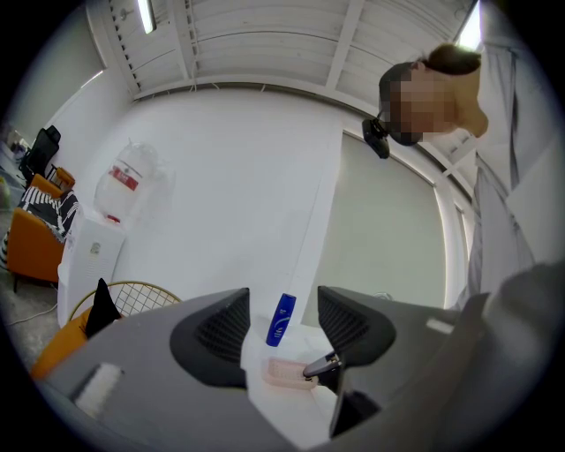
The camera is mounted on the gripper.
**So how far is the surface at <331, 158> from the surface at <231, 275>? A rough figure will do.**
94 cm.

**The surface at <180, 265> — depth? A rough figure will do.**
51 cm.

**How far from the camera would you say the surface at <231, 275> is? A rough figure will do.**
53 cm.

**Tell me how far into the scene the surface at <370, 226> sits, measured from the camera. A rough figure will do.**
86 cm.

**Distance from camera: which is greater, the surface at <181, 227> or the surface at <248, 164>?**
The surface at <248, 164>.

